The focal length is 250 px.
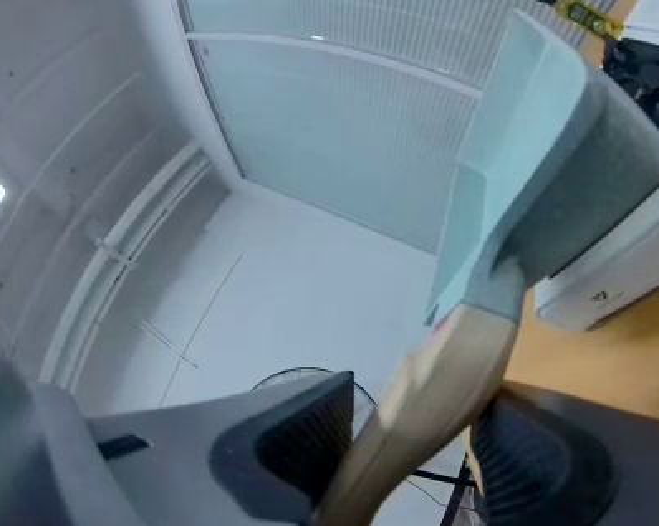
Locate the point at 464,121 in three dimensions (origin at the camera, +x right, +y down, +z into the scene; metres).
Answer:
(0.463, -0.524, 0.733)

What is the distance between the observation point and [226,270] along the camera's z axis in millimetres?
2002

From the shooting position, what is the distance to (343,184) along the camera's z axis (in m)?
1.45

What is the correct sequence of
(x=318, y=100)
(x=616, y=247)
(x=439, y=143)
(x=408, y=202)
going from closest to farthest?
(x=616, y=247) < (x=439, y=143) < (x=318, y=100) < (x=408, y=202)

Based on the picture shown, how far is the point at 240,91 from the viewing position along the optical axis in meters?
1.21

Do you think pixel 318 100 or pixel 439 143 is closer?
pixel 439 143

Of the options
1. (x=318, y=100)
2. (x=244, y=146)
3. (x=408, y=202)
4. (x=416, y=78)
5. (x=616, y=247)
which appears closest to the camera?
(x=616, y=247)

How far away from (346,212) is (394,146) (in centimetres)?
72.0

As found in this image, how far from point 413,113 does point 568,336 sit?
36.50 inches

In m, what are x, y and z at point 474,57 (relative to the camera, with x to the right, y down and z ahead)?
(0.402, -0.648, 0.538)

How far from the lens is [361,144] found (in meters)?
1.11

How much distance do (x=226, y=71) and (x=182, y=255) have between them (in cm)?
150.7

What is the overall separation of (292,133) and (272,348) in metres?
1.33

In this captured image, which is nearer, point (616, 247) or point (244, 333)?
point (616, 247)

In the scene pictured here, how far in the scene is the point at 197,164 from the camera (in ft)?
6.53

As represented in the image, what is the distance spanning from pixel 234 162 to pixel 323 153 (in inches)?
35.31

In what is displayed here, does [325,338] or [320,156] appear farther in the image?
[325,338]

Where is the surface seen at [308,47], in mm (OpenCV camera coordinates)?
(-134, -819, 801)

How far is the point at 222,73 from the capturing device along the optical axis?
1150mm

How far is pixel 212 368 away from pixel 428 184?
5.926ft

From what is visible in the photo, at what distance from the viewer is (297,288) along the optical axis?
1.81 metres

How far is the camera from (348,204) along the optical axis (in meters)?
1.59

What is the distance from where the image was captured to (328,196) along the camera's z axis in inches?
64.26
